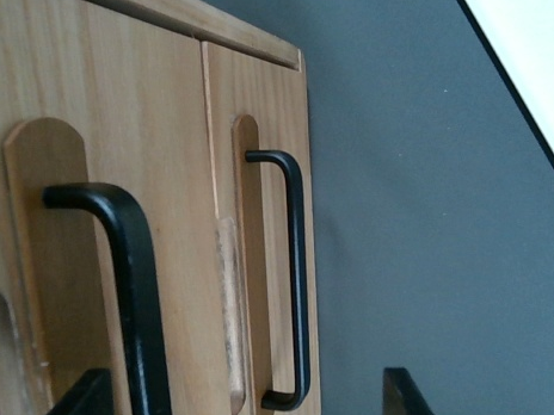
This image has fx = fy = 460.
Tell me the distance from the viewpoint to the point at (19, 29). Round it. 0.14 m
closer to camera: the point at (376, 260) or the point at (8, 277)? the point at (8, 277)
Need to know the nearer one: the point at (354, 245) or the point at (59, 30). the point at (59, 30)
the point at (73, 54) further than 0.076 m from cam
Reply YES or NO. YES
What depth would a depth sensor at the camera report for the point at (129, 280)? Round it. 0.14 m
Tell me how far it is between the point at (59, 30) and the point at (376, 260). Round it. 0.31 m
